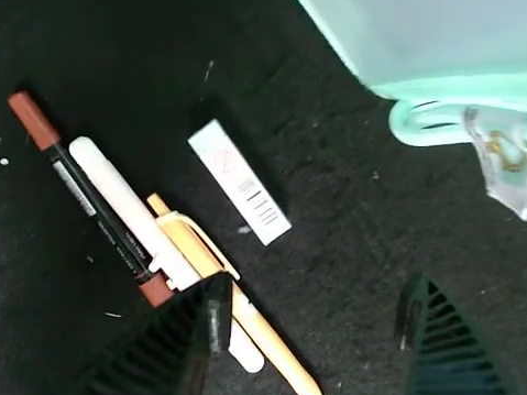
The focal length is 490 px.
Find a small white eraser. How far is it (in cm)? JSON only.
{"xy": [240, 183], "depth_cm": 23.8}
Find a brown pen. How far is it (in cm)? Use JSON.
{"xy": [78, 188], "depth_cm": 23.4}
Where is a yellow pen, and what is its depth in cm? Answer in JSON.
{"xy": [243, 317], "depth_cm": 25.2}
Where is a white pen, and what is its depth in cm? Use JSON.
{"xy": [138, 229], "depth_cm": 23.7}
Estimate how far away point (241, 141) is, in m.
0.240
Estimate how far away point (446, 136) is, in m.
0.242
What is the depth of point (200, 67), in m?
0.233
